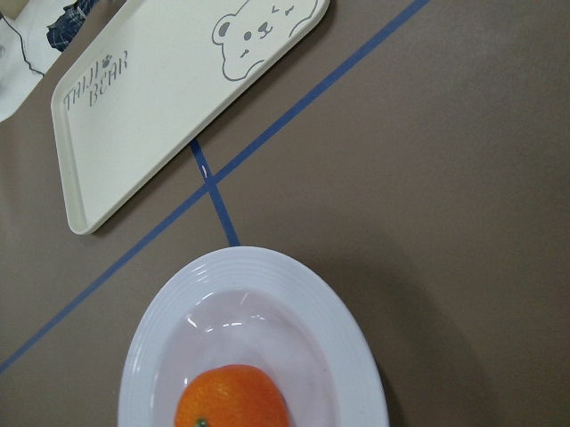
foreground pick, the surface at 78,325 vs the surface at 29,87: the surface at 78,325
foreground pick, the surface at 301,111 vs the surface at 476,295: the surface at 476,295
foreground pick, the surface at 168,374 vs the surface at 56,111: the surface at 168,374
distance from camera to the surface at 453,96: 276 mm
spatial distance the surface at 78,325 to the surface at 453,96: 421 mm
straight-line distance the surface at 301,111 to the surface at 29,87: 857 mm
